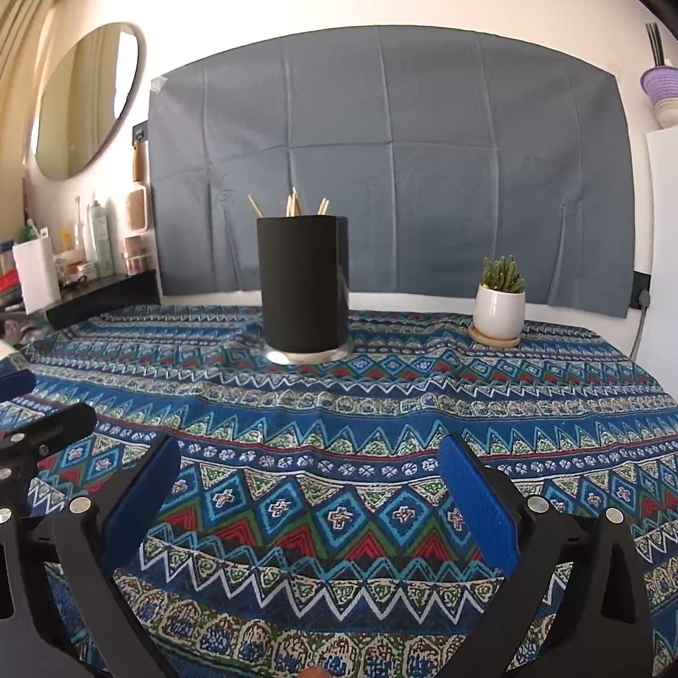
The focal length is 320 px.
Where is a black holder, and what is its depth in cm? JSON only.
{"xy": [304, 253], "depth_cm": 32.2}
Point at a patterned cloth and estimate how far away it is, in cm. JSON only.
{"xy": [310, 535], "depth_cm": 15.5}
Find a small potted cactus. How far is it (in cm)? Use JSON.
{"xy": [501, 298], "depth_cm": 36.0}
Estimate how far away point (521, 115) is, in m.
0.40
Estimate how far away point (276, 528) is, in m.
0.16
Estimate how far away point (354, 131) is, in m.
0.52
